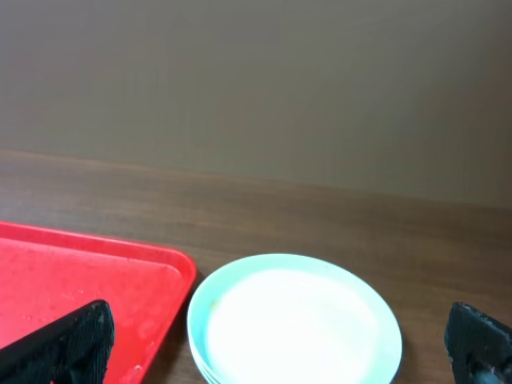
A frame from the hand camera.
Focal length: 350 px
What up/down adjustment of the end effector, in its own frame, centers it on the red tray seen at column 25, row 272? It's 15.3 cm down in the gripper's frame.
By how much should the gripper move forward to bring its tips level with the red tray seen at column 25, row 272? 21.4 cm in the pointing direction.
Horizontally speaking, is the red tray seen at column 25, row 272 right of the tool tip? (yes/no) No
